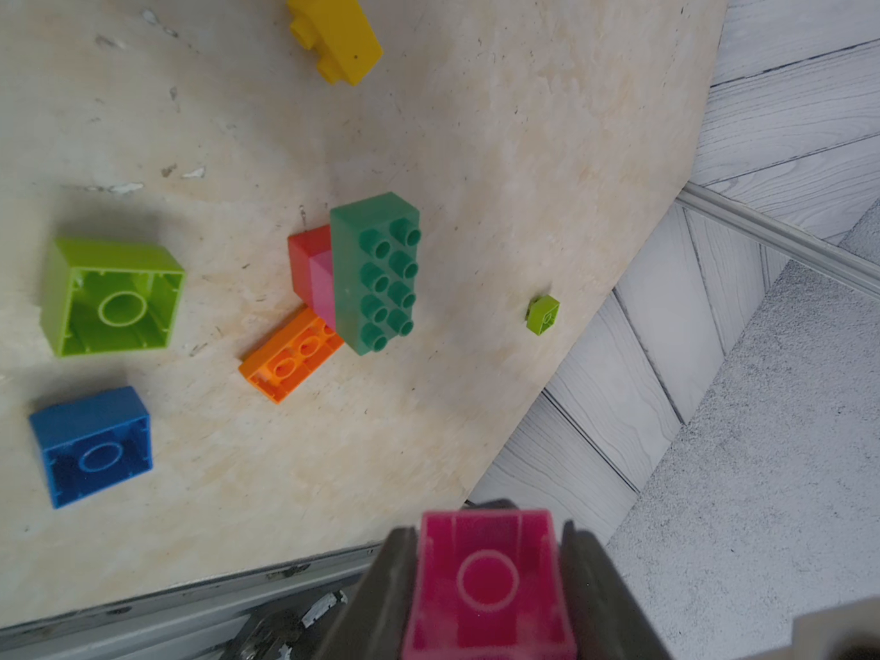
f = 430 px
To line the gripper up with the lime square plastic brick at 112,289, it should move 12 cm left and 3 cm up.
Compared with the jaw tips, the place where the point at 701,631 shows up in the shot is lower.
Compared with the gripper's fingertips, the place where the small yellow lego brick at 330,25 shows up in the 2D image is higher.
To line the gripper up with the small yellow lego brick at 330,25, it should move 6 cm left and 10 cm up.
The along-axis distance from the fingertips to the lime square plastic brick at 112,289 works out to 7 cm.
